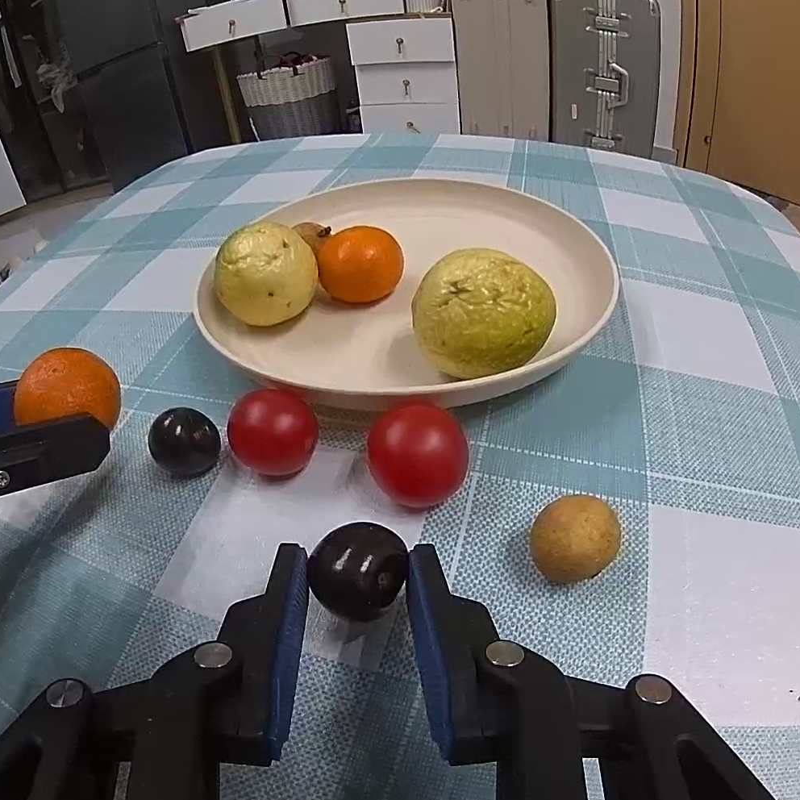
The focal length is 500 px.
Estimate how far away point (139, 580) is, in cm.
14.9
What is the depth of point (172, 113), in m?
1.723
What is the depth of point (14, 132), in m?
2.142
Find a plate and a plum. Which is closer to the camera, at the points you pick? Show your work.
Plate: at (533, 222), depth: about 24.6 cm
Plum: at (357, 571), depth: about 11.1 cm
Depths: 11.1 < 24.6
Closer: plum
